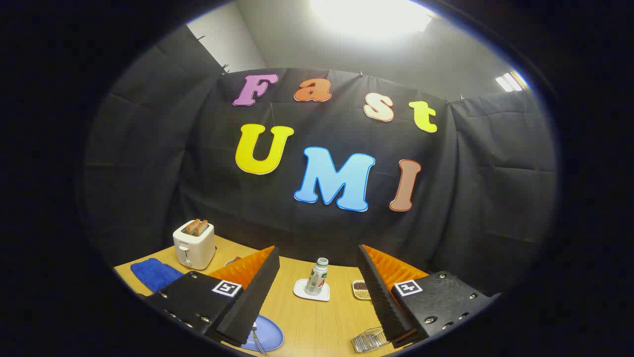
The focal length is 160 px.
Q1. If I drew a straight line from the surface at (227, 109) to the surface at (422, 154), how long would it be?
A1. 778 mm

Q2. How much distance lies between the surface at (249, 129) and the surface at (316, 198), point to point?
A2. 363 mm

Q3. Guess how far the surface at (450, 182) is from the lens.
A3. 430 mm

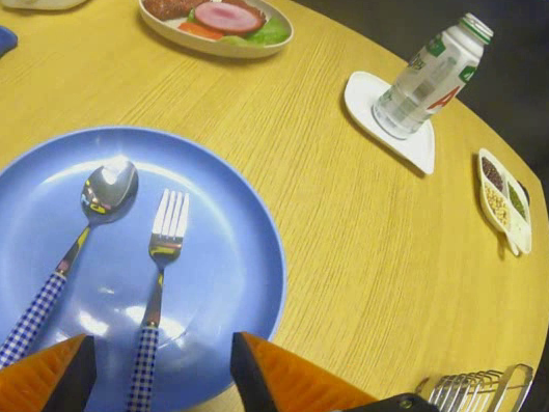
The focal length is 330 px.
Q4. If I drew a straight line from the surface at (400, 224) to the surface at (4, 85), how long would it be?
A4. 455 mm

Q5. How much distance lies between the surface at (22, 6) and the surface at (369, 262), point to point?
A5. 552 mm

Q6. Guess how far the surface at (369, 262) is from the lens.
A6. 319 mm

